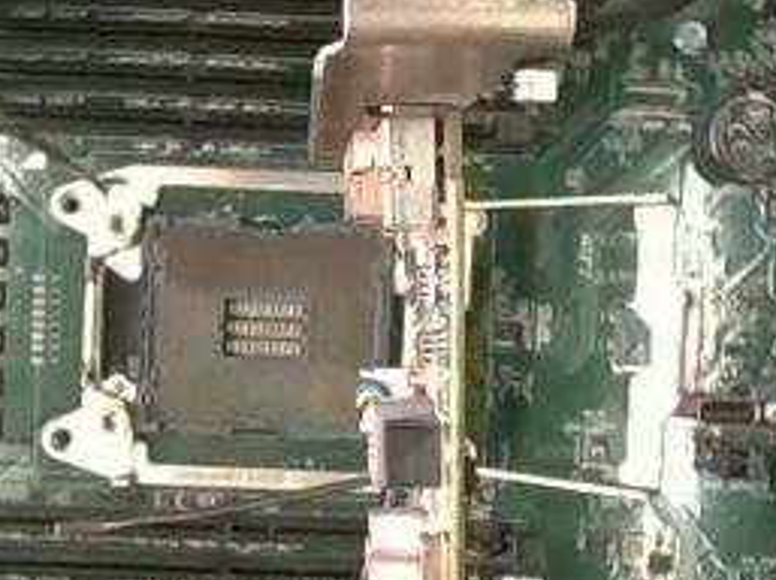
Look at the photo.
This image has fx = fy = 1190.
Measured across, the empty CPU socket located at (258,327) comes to 5.7 centimeters.
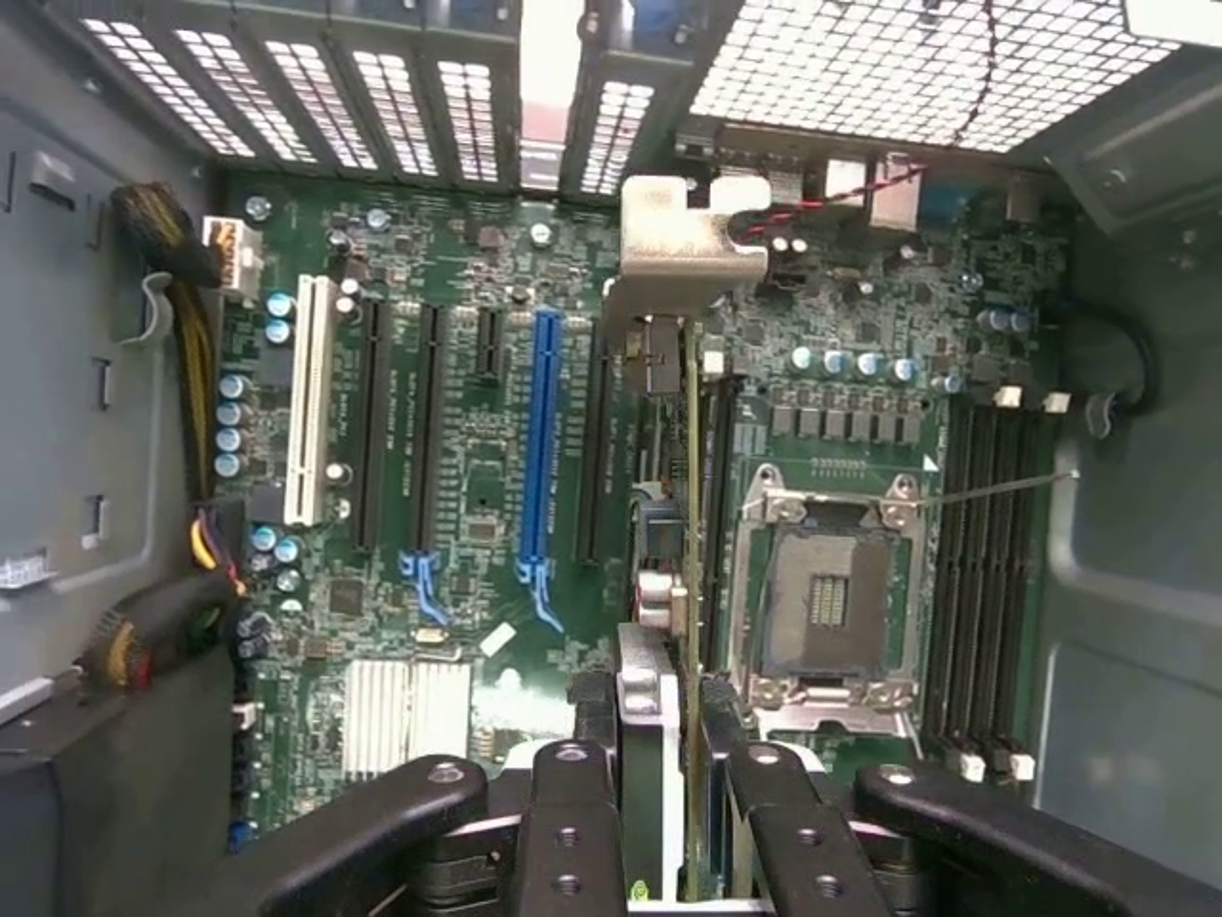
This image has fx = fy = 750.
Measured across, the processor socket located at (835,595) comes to 7.7 centimeters.
